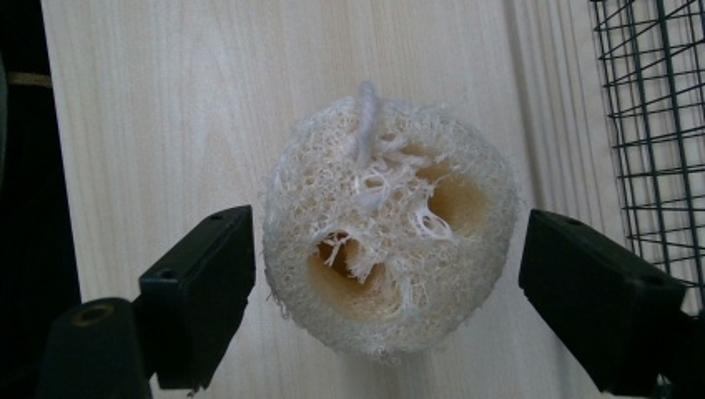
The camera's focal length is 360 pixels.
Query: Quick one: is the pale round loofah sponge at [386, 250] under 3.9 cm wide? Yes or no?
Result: no
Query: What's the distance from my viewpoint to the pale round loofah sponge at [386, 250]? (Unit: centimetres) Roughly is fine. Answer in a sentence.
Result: The distance from the camera to the pale round loofah sponge at [386, 250] is 8 cm.
